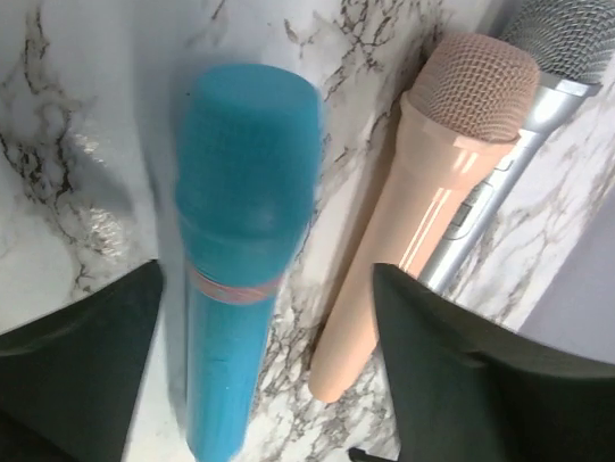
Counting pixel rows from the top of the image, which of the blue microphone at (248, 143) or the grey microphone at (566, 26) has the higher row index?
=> the blue microphone
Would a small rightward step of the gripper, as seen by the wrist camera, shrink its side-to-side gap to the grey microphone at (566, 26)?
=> yes
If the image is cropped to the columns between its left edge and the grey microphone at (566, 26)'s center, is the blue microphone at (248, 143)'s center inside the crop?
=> yes
